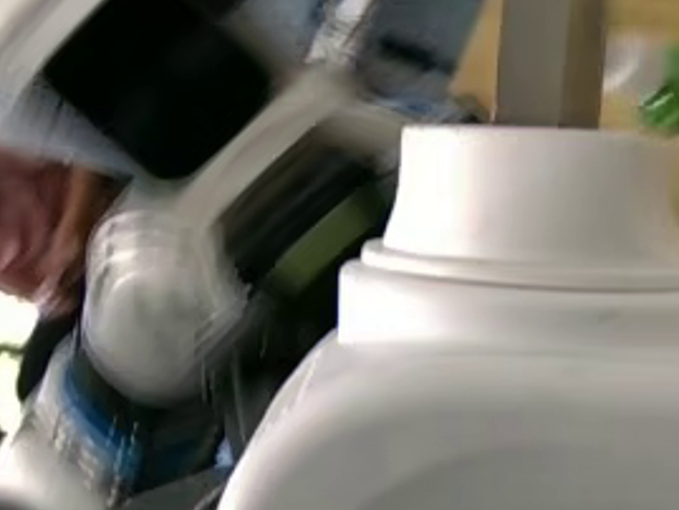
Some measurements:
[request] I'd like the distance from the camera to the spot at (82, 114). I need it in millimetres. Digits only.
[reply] 196
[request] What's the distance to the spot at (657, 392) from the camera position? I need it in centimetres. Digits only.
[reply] 7.4
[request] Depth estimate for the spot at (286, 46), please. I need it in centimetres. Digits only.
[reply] 20.6
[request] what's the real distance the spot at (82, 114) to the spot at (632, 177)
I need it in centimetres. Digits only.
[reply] 13.9
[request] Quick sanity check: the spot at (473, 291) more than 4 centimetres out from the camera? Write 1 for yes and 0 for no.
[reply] 1
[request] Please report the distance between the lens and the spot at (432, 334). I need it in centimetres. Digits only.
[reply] 8.0
